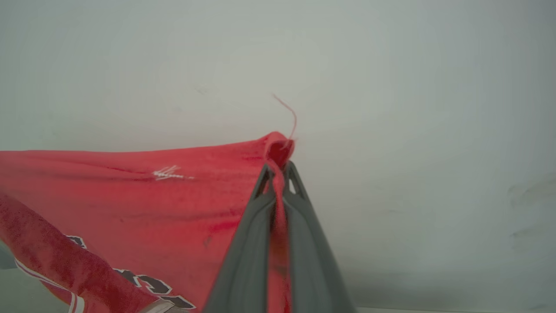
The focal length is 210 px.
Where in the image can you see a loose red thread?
[295,123]

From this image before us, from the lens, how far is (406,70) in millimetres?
227

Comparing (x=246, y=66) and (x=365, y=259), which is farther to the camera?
(x=365, y=259)

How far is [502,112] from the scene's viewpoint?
23.7 cm

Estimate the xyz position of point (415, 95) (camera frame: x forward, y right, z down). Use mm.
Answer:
(239, 159, -67)

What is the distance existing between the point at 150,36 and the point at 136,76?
0.182 feet

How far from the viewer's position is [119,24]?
23.8cm

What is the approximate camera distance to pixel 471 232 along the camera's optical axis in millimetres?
337

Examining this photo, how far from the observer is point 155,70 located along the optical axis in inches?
10.15

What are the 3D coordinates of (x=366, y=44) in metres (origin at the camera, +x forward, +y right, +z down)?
(0.220, 0.094, -0.115)

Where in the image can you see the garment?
[143, 199]

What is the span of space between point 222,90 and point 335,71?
136 millimetres

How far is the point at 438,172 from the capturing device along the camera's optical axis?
287 mm

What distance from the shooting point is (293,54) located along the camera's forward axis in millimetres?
233

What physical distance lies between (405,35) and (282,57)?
12.8 cm

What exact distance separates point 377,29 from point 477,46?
105 millimetres

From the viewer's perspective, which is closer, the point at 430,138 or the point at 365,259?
the point at 430,138

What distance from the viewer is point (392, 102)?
24.6 cm
